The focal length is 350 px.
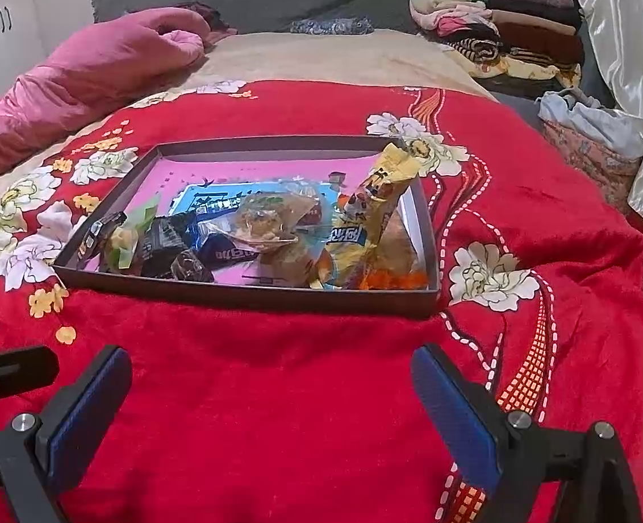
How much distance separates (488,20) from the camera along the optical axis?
4.037 feet

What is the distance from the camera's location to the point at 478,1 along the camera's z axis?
4.036ft

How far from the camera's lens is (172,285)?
221mm

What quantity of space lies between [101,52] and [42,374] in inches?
33.32

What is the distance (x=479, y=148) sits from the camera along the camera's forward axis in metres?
0.41

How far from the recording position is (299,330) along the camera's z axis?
215 mm

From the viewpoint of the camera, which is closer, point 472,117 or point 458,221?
point 458,221

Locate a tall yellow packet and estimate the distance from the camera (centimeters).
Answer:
(377, 206), 21.5 centimeters

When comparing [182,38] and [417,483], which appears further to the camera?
[182,38]

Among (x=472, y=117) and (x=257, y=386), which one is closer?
(x=257, y=386)

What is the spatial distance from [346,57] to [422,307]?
970 millimetres

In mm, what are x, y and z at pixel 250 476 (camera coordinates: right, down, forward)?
(-34, 115, 158)

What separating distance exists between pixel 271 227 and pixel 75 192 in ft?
0.92

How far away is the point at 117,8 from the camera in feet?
5.14

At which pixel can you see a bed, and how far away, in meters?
(278, 445), 0.172 meters

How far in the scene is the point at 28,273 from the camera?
0.24 meters

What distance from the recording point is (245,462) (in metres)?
0.16

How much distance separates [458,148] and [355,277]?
27.8 centimetres

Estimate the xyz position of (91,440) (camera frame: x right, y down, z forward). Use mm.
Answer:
(-60, 50, 70)
